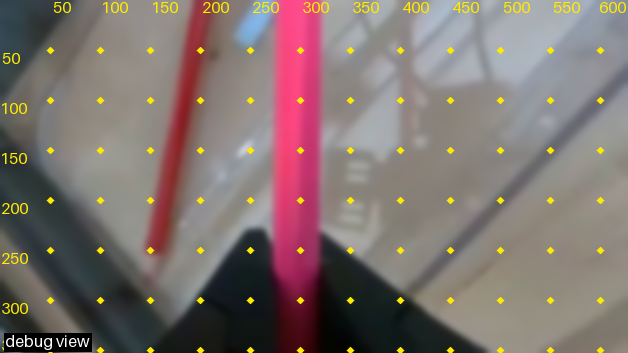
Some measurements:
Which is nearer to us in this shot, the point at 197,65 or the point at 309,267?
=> The point at 309,267
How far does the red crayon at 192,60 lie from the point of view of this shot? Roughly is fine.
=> 202 millimeters
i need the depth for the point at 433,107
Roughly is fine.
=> 193 millimeters
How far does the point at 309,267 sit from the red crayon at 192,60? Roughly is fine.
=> 139 millimeters
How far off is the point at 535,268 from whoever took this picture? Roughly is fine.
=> 191 millimeters
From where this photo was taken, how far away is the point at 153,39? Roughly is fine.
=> 213 millimeters
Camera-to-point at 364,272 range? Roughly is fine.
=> 84 millimeters
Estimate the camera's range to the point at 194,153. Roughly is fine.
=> 212 millimeters
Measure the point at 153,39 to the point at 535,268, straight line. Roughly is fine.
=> 162 millimeters
